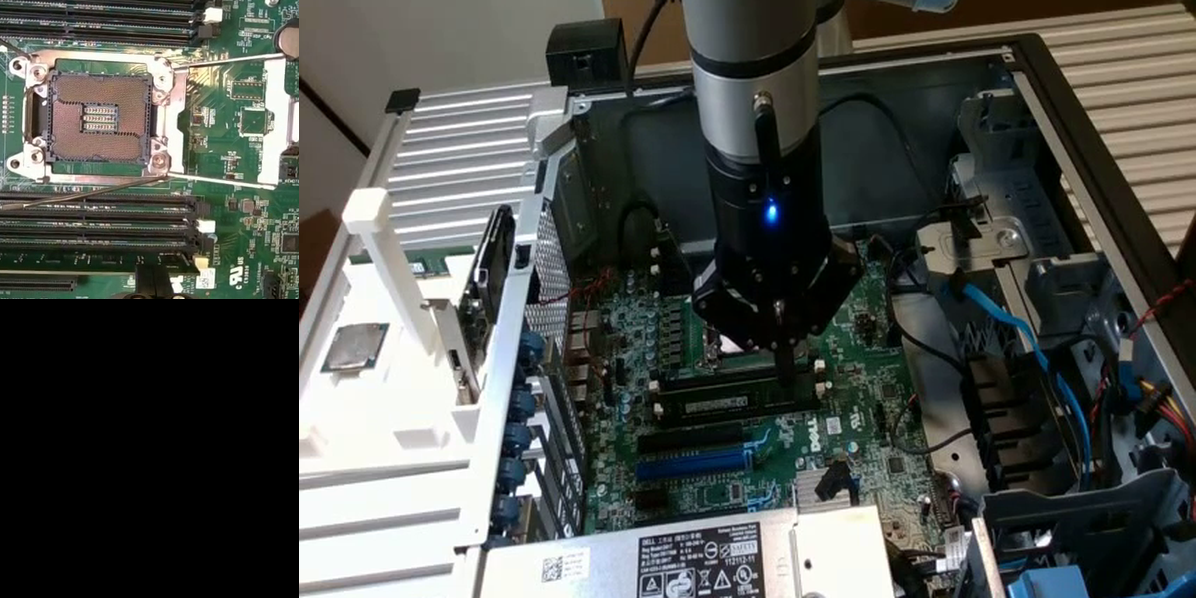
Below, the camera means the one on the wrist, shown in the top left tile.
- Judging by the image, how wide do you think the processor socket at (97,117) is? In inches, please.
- I'd put it at 2.3 in.
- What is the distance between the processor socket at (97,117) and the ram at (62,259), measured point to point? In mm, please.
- Best guess: 81 mm.
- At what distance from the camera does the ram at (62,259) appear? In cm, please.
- Its depth is about 17.6 cm.
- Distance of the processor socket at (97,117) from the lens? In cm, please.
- Maybe 18.9 cm.
